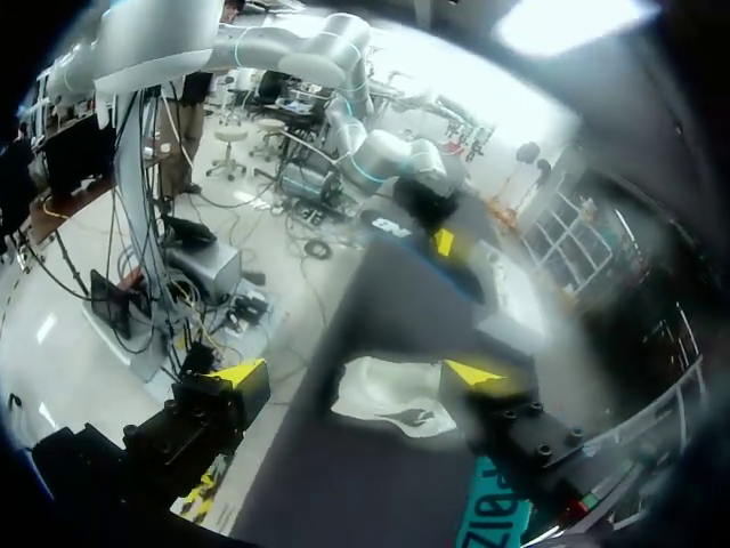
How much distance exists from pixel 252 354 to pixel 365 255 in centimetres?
70.6

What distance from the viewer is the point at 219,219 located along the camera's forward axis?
1.583m

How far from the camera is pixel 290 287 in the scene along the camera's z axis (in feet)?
4.690

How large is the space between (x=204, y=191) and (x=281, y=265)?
1.123 metres

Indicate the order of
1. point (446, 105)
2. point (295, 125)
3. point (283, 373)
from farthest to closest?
point (295, 125), point (446, 105), point (283, 373)

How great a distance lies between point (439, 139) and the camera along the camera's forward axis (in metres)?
3.670

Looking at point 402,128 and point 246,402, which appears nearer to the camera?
point 246,402

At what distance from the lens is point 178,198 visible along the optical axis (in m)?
1.562

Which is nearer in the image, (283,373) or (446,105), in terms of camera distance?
(283,373)

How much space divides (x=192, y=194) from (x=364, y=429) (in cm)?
217.2

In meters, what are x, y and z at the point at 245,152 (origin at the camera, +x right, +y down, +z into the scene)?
(-1.364, -1.527, 2.452)

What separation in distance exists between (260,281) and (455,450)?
1297 millimetres

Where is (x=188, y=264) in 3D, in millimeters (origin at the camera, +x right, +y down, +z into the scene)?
(-759, -56, 897)

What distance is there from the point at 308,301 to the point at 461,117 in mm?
1628

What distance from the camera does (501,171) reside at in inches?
154.24

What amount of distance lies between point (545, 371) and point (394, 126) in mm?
4406

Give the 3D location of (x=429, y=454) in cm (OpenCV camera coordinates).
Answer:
(13.6, 33.3, 34.4)

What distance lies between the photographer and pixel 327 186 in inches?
79.59

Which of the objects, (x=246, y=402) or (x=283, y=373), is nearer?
(x=246, y=402)

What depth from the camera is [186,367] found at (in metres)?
0.776

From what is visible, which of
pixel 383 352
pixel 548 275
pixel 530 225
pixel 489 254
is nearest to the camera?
pixel 383 352

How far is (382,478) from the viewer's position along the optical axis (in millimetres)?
293

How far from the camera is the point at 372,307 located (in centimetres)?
54.3
